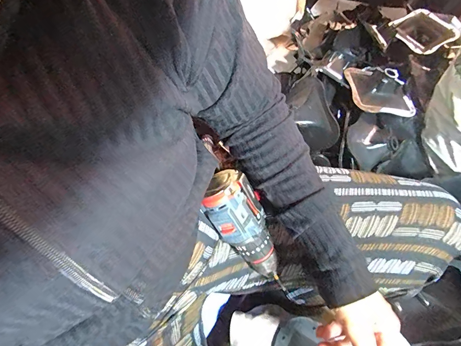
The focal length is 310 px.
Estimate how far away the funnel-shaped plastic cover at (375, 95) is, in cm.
86.0
